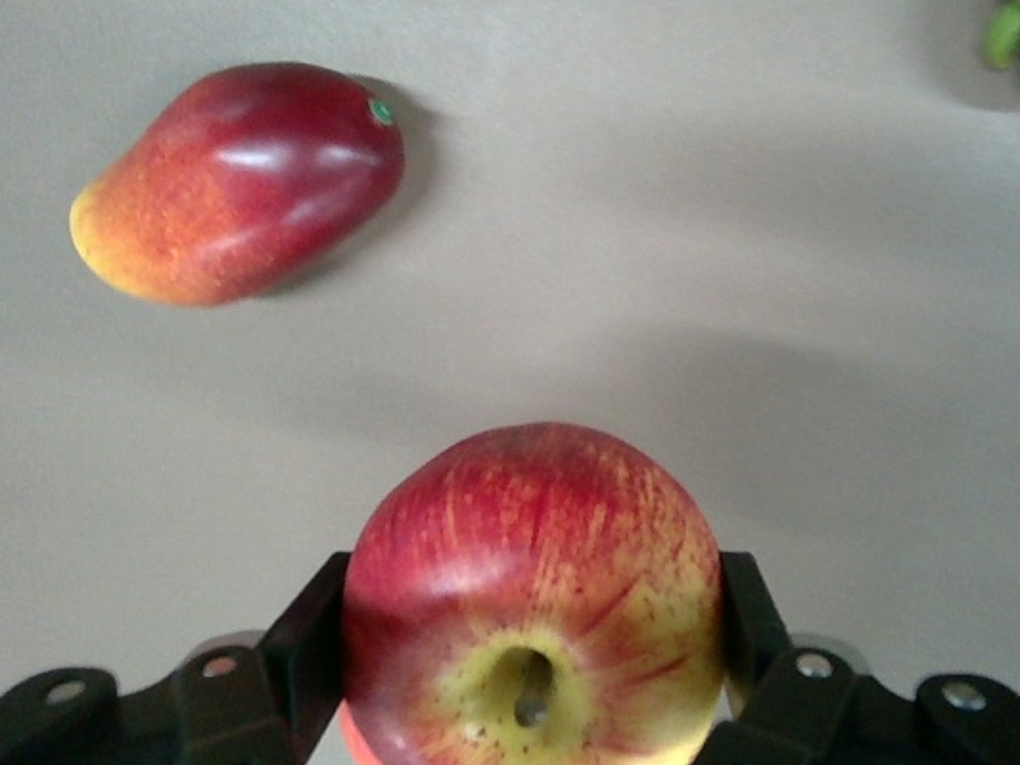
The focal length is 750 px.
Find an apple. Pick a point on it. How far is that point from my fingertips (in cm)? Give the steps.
Where the fingertips would meet: pixel (540, 605), depth ~ 16.4 cm
Apple: pixel (532, 593), depth ~ 11.8 cm
Forward = object depth - fingertip depth = 11.8 - 16.4 = -4.6 cm
Right of the fingertips ~ 0.2 cm
Down from the fingertips ~ -1.9 cm
Total distance = sqrt(forward**2 + right**2 + down**2) = sqrt((-4.6)**2 + 0.2**2 + (-1.9)**2) = 5.0 cm
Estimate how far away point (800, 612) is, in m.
0.310
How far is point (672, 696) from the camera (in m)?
0.121
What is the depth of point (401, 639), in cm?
12.3
